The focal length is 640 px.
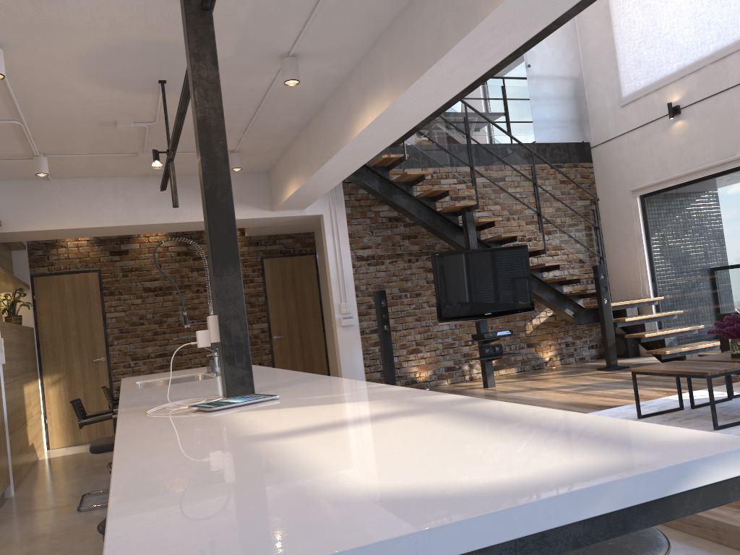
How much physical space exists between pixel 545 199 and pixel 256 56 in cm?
423

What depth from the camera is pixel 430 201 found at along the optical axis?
7252mm

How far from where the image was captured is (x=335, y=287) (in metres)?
7.33

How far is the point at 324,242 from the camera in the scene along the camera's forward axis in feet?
24.3

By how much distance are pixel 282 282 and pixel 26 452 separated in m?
3.79

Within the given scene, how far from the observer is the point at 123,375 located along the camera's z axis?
318 inches

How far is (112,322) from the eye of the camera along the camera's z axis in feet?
26.5

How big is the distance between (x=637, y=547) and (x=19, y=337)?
22.1 ft

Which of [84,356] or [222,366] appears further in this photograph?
[84,356]

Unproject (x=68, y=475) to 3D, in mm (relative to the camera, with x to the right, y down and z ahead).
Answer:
(-2801, 1750, 5950)

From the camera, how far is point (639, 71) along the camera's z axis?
7.87 meters

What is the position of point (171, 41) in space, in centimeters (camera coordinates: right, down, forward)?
(-116, -144, 375)

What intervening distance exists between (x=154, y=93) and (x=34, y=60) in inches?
33.9

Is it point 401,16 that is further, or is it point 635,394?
point 635,394

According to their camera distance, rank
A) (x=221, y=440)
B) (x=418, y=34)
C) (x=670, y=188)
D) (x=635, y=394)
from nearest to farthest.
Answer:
1. (x=221, y=440)
2. (x=418, y=34)
3. (x=635, y=394)
4. (x=670, y=188)

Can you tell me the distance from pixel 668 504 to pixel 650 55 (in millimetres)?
8134

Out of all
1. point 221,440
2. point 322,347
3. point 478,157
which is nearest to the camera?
point 221,440

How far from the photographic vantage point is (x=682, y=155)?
7.42m

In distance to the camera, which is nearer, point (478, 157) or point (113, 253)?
point (478, 157)

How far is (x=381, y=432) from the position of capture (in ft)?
4.06

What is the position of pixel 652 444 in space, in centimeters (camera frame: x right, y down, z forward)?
(39, 22, 89)

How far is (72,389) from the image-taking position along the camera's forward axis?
7849mm

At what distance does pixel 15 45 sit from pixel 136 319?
5.05 metres
